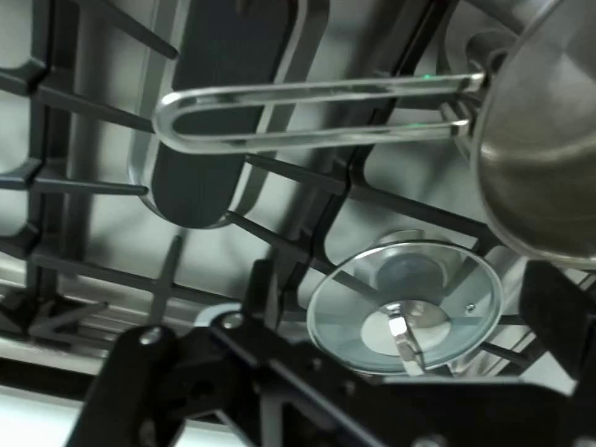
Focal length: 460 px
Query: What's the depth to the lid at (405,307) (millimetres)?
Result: 402 millimetres.
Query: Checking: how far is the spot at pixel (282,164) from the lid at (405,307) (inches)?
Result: 6.8 inches.
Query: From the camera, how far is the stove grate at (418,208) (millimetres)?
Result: 350 millimetres.
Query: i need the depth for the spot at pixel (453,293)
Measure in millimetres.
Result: 395 millimetres.
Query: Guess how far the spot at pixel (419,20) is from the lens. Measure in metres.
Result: 0.291 metres.
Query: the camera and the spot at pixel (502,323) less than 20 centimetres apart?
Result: No.
